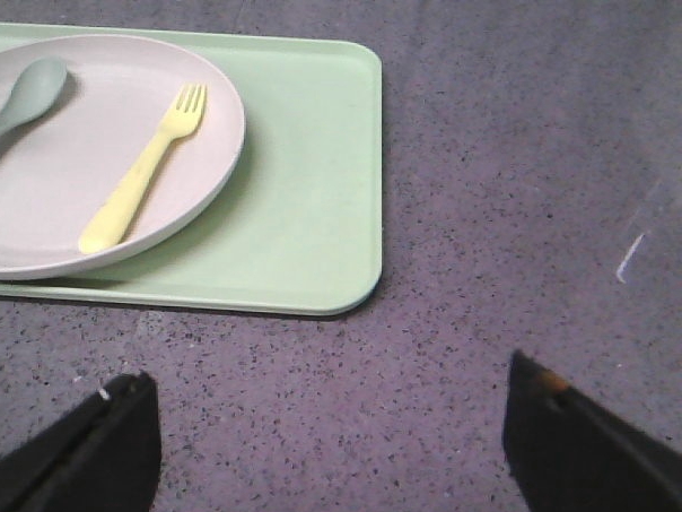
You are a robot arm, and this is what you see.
Suppose you trimmed away the left half of the picture. Would most of the sage-green spoon near (38, 85) remain?

no

Compared with the right side of the image, does the left side show less or more of the sage-green spoon near (38, 85)?

more

